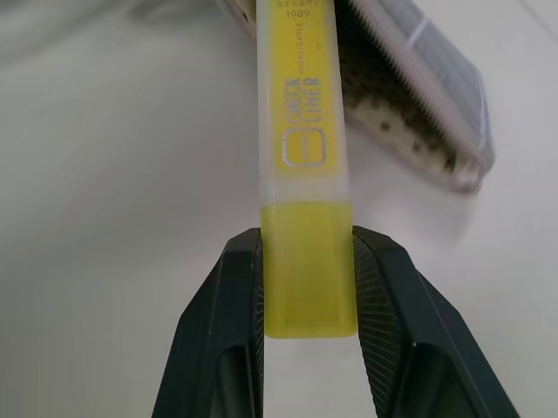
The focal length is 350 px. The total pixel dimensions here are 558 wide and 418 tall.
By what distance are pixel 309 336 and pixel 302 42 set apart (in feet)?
0.271

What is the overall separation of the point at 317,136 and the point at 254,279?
45mm

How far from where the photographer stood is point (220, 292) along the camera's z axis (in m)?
0.067

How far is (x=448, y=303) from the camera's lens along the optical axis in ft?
0.210

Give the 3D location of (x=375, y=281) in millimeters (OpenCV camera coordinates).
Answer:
(21, 15, 71)

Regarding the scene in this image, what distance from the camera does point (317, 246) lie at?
0.087m

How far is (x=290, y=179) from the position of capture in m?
0.091

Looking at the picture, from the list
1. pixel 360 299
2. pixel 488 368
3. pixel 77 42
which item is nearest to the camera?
pixel 488 368

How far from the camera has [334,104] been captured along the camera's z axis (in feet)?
0.316

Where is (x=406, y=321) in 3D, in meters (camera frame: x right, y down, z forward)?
(0.023, 0.020, 0.060)

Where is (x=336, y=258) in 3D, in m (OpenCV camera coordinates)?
(0.015, 0.012, 0.086)

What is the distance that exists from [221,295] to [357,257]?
0.119 ft

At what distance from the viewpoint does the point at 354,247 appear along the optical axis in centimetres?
8.7

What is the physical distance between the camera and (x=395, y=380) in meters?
0.062

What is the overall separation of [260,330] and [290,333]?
0.017 metres

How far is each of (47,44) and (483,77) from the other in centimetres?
23.6

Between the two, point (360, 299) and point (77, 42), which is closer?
point (360, 299)

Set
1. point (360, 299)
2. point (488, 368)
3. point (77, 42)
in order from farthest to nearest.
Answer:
point (77, 42) > point (360, 299) > point (488, 368)

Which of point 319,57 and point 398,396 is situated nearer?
point 398,396

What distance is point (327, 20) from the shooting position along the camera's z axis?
0.338ft

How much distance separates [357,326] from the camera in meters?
0.085

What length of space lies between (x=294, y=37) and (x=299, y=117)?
2.6 centimetres
